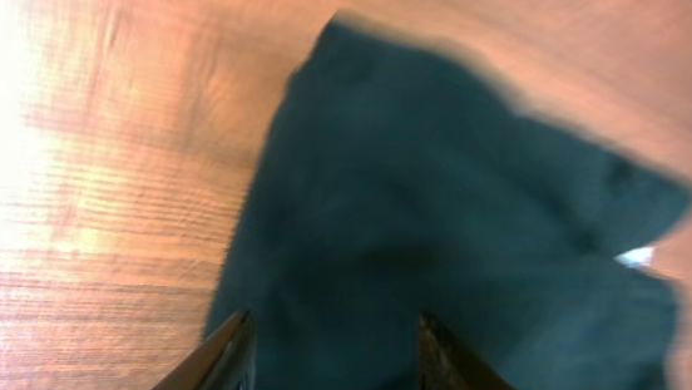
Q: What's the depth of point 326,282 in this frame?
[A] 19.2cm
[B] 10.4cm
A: A
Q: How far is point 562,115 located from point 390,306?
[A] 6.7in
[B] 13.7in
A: A
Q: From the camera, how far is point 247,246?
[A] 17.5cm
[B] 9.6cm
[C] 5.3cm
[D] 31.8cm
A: A
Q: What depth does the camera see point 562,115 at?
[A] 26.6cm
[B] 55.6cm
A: A
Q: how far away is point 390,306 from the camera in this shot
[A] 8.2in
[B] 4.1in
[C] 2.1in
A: A
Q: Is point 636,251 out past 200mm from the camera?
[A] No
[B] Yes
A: B
